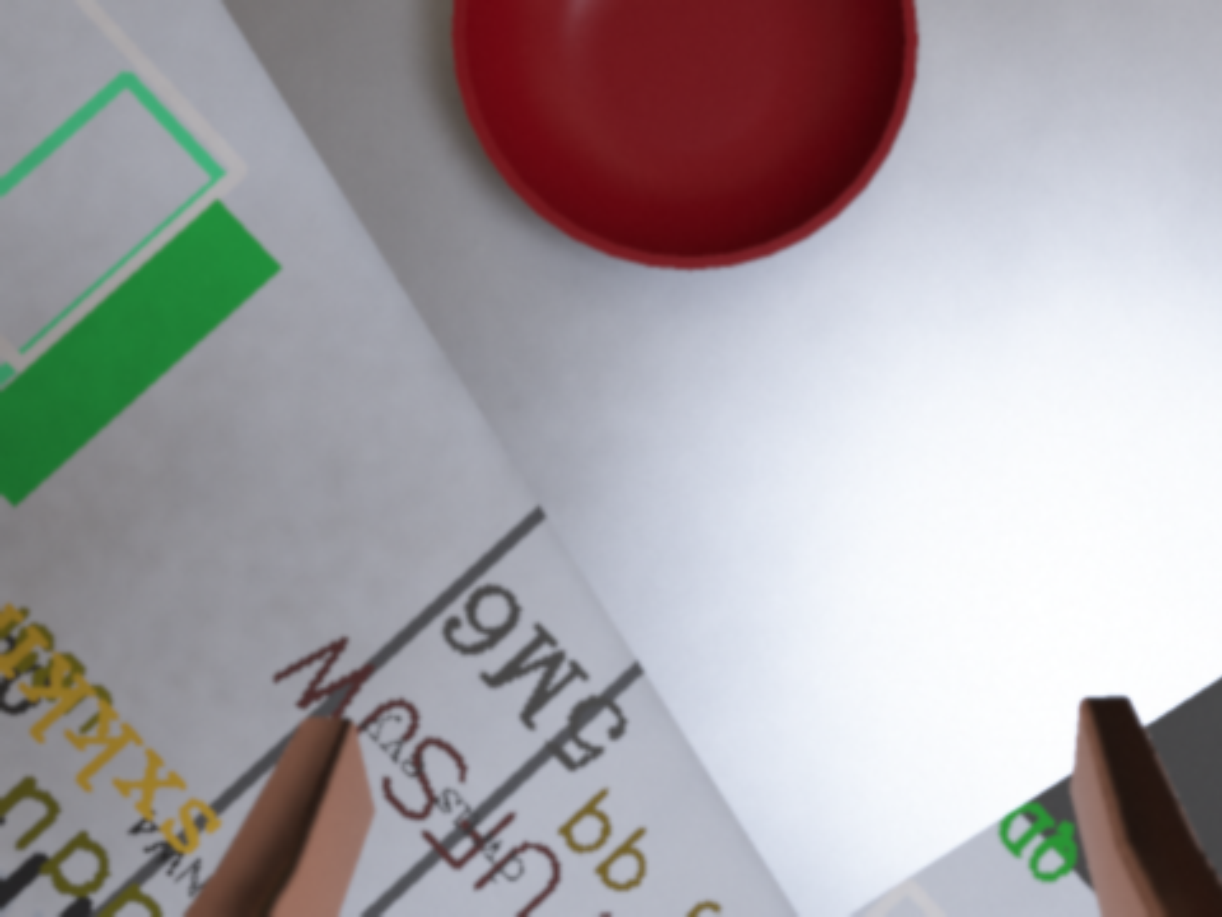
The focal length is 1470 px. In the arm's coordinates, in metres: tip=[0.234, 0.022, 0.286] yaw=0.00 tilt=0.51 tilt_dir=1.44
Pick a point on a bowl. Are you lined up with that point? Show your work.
Bowl: at (686, 115)
Where the gripper would land: (708, 554)
Offset right in the picture ~ -0.002 m
Offset up in the picture ~ 0.109 m
Picture right, in the arm's axes = (cos(yaw), sin(yaw)) = (cos(0.00), sin(0.00)) = (1.000, 0.000)
Picture up, in the arm's axes = (-sin(yaw), cos(yaw)) = (0.000, 1.000)
Move = offset right * picture right + offset up * picture up = -0.002 * (1.000, 0.000) + 0.109 * (0.000, 1.000) = (-0.002, 0.109) m
Goal = tip + move = (0.234, 0.022) + (-0.002, 0.109) = (0.232, 0.131) m
Distance to move = sqrt((-0.002)**2 + 0.109**2) = 0.109 m
Lined up (within 0.02 m)? 0.109 >= 0.02, so no
